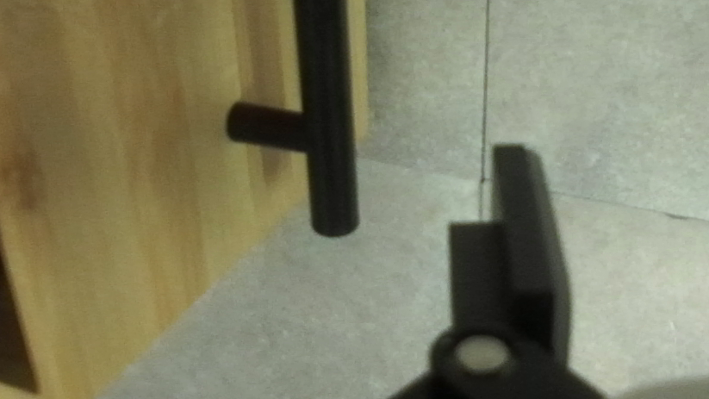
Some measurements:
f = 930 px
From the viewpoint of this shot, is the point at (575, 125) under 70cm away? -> Yep.
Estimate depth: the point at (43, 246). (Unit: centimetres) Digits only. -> 19.7
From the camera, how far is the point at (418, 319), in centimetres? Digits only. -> 35.5
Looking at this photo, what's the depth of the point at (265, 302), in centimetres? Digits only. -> 38.6
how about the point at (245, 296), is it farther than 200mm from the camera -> Yep.
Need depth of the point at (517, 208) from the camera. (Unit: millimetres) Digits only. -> 127
